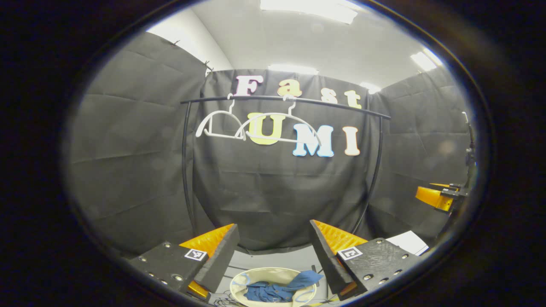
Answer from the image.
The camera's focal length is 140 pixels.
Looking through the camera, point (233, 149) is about 109.7 centimetres away.
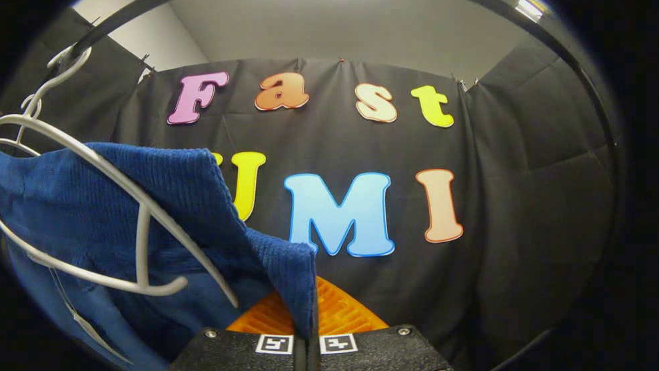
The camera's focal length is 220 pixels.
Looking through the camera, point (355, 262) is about 58.2 centimetres away.
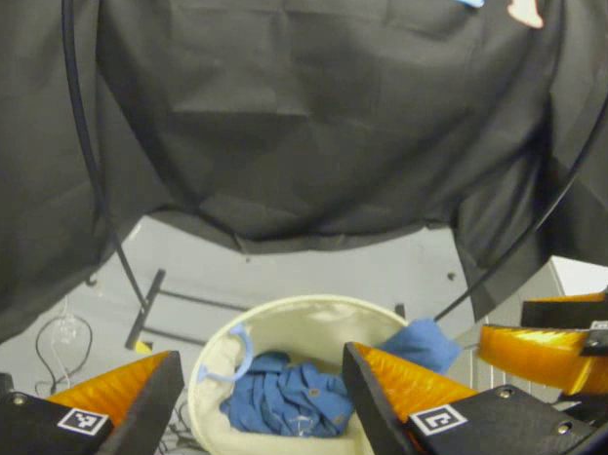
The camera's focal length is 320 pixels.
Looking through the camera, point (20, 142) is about 52.1 centimetres away.
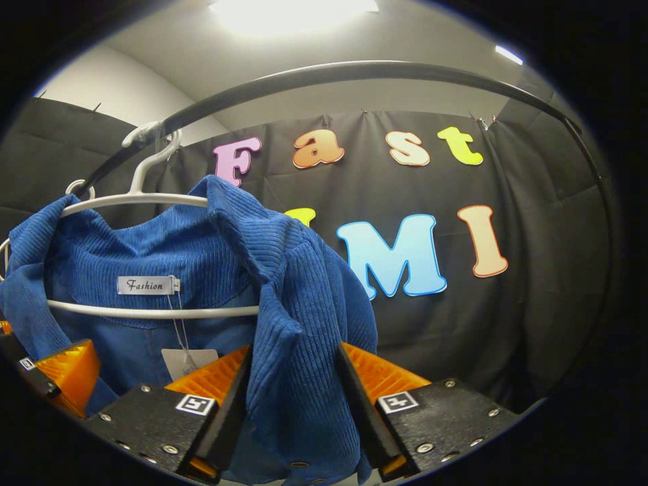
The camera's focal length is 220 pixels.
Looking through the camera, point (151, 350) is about 10.6 centimetres away.
